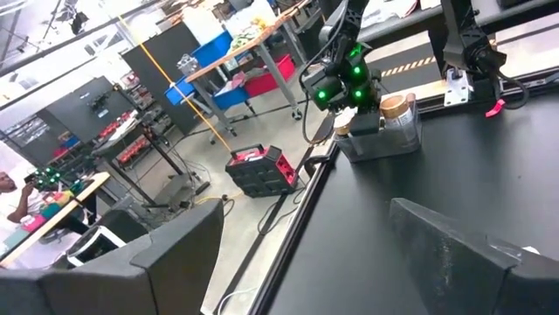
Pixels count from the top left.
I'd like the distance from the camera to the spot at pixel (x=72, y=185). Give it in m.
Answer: 2.414 m, roughly.
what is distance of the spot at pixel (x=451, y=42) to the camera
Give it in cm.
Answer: That's 59.7 cm.
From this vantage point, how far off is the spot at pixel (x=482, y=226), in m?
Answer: Roughly 0.438 m from the viewpoint.
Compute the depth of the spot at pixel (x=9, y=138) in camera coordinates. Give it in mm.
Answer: Approximately 2912 mm.
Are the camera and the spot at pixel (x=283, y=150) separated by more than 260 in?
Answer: no
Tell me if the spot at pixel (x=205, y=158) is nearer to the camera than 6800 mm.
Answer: yes
